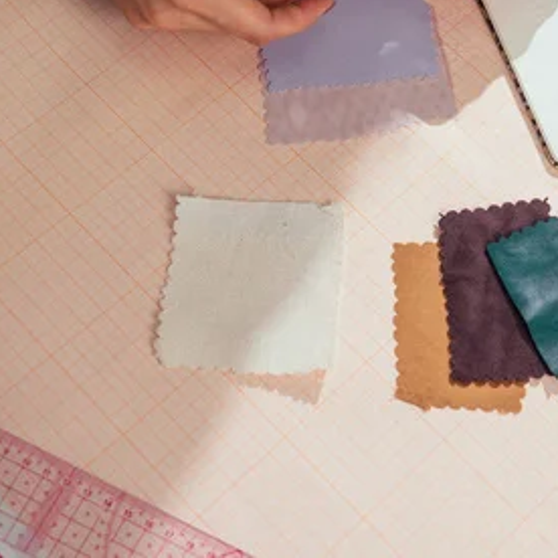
The distance from the camera to the brown fabric swatch at [486, 296] is 813 mm.
By my estimate, point [534, 225] is 827 mm from the camera.
The white fabric swatch at [251, 286] appears at a camera distance of 813 mm.
